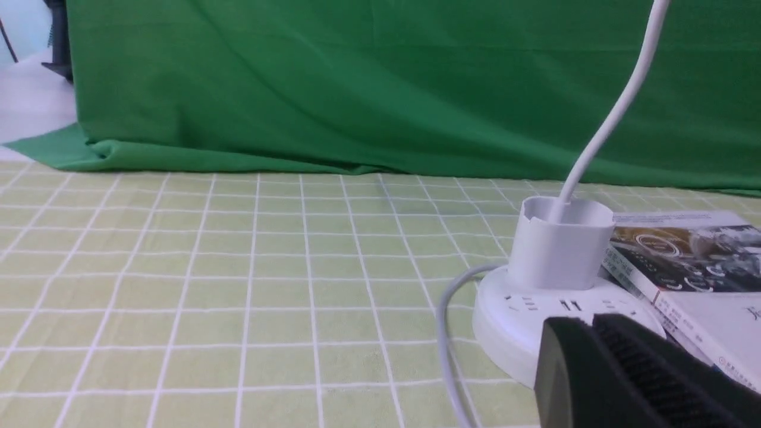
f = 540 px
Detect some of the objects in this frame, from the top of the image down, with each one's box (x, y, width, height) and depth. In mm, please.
- green cloth: [11, 0, 750, 194], 663 mm
- white desk lamp: [436, 0, 234, 428], 395 mm
- book: [603, 211, 158, 181], 466 mm

